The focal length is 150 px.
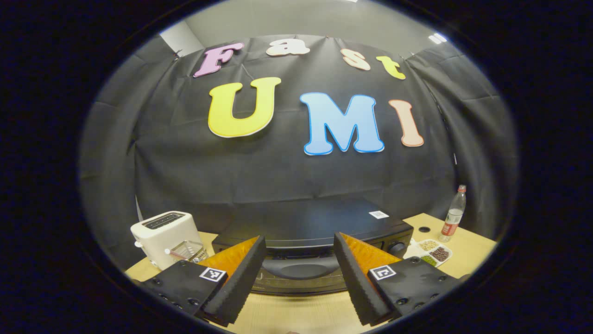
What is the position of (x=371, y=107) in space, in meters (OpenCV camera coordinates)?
(0.369, -0.346, 0.603)

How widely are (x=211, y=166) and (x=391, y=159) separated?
2.599 feet

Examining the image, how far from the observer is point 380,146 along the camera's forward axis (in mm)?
595

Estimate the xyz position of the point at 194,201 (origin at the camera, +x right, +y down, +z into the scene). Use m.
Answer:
(-0.456, 0.160, 0.536)

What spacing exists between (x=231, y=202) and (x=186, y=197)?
233mm

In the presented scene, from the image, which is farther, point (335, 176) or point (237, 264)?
point (335, 176)

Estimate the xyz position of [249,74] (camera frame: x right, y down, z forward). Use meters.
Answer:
(-0.240, -0.548, 0.581)

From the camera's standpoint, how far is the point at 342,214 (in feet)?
1.025

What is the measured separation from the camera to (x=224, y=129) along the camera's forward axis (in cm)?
54.4

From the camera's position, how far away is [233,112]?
563mm

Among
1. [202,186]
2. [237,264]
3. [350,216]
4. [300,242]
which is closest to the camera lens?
[237,264]

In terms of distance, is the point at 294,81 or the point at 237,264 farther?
the point at 294,81

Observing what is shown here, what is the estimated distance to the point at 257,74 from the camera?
1.915ft

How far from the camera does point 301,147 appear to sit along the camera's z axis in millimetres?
576

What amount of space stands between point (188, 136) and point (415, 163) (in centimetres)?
111.9

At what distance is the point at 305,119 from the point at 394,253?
586mm

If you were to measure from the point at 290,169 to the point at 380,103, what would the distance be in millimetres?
604

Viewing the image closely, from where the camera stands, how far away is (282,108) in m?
0.575

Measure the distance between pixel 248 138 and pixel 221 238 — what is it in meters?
0.446

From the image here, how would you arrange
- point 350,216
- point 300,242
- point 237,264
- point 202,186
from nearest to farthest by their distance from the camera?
point 237,264, point 300,242, point 350,216, point 202,186

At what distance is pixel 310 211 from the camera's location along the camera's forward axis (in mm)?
350

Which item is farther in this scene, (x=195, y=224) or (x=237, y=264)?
(x=195, y=224)

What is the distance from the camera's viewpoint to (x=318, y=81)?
1.958ft
